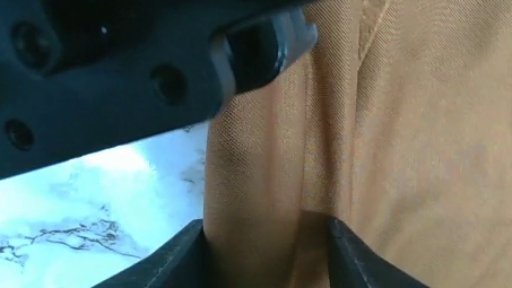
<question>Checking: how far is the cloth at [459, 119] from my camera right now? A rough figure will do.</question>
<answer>The depth is 0.16 m.</answer>
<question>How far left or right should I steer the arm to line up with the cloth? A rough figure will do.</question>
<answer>0.07 m to the right, more or less.</answer>
